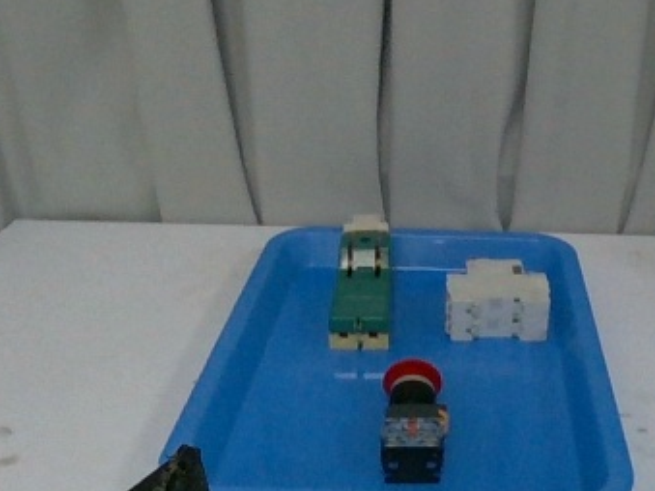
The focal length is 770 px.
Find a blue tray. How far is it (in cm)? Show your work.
Pixel: (281, 462)
Opposite edges: (206, 365), (610, 380)
Span in pixels = √((610 − 206)² + (380 − 365)²) = 404 px
Physical span ≈ 26.4 cm
Depth = focal length × physical span ÷ span in pixels = 770 × 26.4 ÷ 404 = 50.3 cm
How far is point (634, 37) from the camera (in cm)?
62.5
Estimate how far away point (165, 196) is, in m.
0.725
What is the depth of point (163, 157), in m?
0.702
